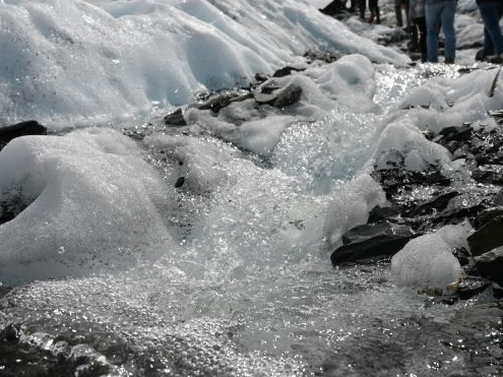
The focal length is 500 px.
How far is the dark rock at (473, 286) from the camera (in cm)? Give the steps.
Edges: (451, 285), (491, 285)
Actual size ~ 18.9 cm
Size in the image = 491 - 451 = 40 px
Depth = focal length * actual size / size in the image = 500 * 18.9 / 40 = 236.2 cm
